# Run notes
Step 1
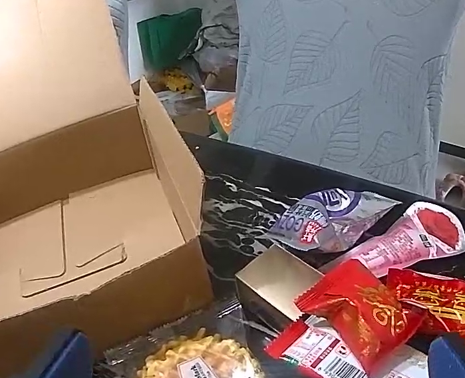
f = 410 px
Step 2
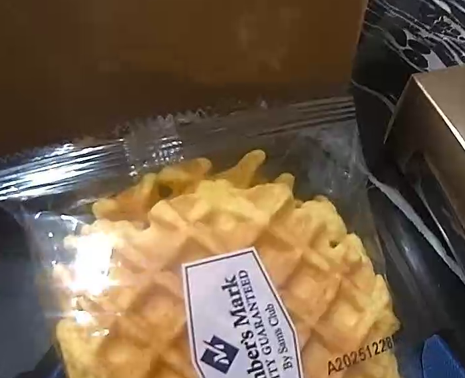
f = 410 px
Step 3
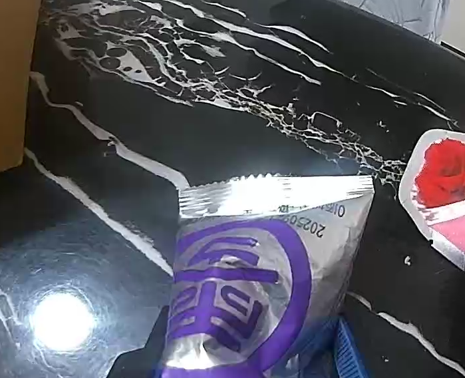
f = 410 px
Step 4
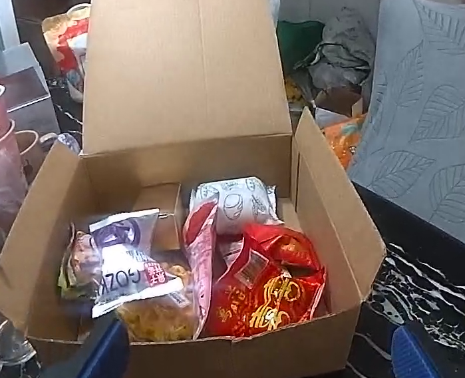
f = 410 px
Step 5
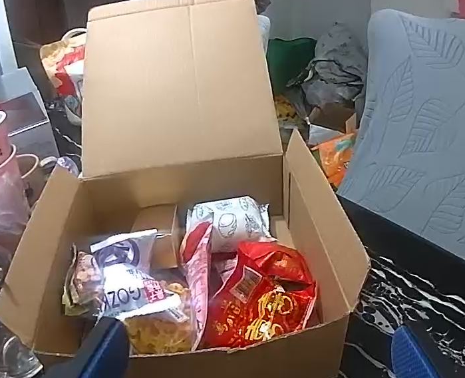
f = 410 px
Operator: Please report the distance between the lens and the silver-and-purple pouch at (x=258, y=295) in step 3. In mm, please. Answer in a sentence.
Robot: The camera is separated from the silver-and-purple pouch at (x=258, y=295) in step 3 by 92 millimeters.
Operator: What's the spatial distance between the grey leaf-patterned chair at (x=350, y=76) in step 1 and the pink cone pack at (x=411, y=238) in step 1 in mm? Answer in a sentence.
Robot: From the grey leaf-patterned chair at (x=350, y=76) in step 1 to the pink cone pack at (x=411, y=238) in step 1 it is 428 millimeters.
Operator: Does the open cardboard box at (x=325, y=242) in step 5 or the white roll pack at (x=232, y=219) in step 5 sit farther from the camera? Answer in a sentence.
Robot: Comparing the white roll pack at (x=232, y=219) in step 5 and the open cardboard box at (x=325, y=242) in step 5, the more distant object is the white roll pack.
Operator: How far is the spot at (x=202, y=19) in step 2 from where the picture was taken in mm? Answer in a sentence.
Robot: Measured from the camera, the spot at (x=202, y=19) in step 2 is 92 millimeters away.
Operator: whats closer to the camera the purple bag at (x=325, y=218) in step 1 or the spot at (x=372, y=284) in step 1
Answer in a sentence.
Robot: Looking at the purple bag at (x=325, y=218) in step 1 and the spot at (x=372, y=284) in step 1, the camera sits closer to the spot at (x=372, y=284) in step 1.
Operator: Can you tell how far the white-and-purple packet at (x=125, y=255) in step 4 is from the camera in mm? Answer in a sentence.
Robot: The scene depth at the white-and-purple packet at (x=125, y=255) in step 4 is 287 millimeters.
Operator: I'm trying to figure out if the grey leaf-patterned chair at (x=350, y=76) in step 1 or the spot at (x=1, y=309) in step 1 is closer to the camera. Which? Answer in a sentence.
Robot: Of the grey leaf-patterned chair at (x=350, y=76) in step 1 and the spot at (x=1, y=309) in step 1, the one in front from the camera's view is the spot at (x=1, y=309) in step 1.
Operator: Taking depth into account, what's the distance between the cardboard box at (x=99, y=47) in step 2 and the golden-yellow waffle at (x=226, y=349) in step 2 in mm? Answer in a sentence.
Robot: Measured point to point, the cardboard box at (x=99, y=47) in step 2 and the golden-yellow waffle at (x=226, y=349) in step 2 are 78 millimeters apart.
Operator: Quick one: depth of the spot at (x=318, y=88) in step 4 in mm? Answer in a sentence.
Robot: The scene depth at the spot at (x=318, y=88) in step 4 is 2040 millimeters.
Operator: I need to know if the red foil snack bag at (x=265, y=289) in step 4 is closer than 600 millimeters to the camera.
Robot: Yes.
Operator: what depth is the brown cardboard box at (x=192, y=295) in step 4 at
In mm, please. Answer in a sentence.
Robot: The camera is separated from the brown cardboard box at (x=192, y=295) in step 4 by 288 millimeters.
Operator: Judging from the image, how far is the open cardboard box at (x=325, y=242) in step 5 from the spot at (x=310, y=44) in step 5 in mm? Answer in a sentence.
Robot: The segment joining the open cardboard box at (x=325, y=242) in step 5 and the spot at (x=310, y=44) in step 5 has a length of 2047 millimeters.
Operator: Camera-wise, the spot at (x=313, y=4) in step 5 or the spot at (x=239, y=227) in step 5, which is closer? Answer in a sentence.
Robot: Comparing the spot at (x=313, y=4) in step 5 with the spot at (x=239, y=227) in step 5, the nearer to the camera is the spot at (x=239, y=227) in step 5.
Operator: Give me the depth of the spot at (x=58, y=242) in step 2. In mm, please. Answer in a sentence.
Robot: The picture puts the spot at (x=58, y=242) in step 2 at a depth of 97 millimeters.
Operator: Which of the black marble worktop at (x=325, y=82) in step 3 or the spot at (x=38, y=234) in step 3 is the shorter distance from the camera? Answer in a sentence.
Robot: When the black marble worktop at (x=325, y=82) in step 3 and the spot at (x=38, y=234) in step 3 are compared by distance to the camera, the closer is the spot at (x=38, y=234) in step 3.
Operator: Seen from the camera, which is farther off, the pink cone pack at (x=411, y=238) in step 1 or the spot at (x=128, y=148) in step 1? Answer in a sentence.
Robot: Comparing how far the pink cone pack at (x=411, y=238) in step 1 and the spot at (x=128, y=148) in step 1 are from the camera, the farther is the spot at (x=128, y=148) in step 1.
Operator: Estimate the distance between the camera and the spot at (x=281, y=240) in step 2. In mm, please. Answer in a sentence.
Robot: The distance between the lens and the spot at (x=281, y=240) in step 2 is 92 millimeters.
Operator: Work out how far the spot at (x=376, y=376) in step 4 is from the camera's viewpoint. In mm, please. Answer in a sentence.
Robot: From where the picture was taken, the spot at (x=376, y=376) in step 4 is about 289 millimeters away.
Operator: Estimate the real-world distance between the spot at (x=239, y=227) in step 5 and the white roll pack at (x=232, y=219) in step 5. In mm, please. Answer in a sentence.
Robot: The real-world distance between the spot at (x=239, y=227) in step 5 and the white roll pack at (x=232, y=219) in step 5 is approximately 12 millimeters.
